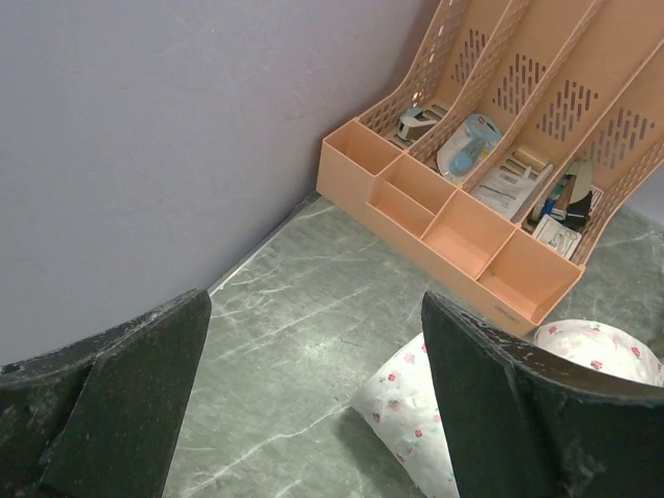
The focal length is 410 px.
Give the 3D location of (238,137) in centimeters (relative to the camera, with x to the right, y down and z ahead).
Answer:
(-8.5, -10.4, 37.0)

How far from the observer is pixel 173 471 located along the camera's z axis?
358 millimetres

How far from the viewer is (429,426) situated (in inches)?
12.61

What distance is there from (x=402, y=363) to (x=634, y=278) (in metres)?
0.424

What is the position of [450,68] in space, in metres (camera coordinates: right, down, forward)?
(0.197, -0.299, 0.661)

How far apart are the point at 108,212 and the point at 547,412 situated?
306mm

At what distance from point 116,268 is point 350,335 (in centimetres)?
24.5

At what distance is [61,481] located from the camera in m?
0.066

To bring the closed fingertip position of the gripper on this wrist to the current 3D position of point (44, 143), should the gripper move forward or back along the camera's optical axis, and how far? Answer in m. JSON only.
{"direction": "forward", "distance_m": 0.079}

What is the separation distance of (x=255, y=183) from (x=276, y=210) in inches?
3.04

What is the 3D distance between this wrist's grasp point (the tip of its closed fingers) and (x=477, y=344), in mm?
58

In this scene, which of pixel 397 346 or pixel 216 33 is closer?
pixel 216 33

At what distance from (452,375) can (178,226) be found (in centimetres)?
31.4

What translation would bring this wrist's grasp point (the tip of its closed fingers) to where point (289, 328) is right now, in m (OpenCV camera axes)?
(-0.046, 0.066, 0.298)

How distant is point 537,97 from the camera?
0.539 metres

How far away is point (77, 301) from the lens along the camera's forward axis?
1.054ft

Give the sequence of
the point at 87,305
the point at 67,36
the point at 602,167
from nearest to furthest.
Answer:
the point at 67,36, the point at 87,305, the point at 602,167

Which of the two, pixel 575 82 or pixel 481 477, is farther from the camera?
pixel 575 82

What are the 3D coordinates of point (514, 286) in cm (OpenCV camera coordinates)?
(23.0, 4.4, 50.8)

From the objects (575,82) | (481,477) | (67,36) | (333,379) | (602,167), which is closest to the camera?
(481,477)

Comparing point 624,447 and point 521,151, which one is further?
point 521,151

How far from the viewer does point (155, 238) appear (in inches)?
14.00

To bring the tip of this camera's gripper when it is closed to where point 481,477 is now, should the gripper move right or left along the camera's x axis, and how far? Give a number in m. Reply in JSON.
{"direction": "right", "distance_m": 0.036}

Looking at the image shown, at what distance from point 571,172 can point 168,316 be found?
641mm

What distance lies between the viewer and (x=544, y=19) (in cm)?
53.5

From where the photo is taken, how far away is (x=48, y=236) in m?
0.266

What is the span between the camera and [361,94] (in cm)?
53.3
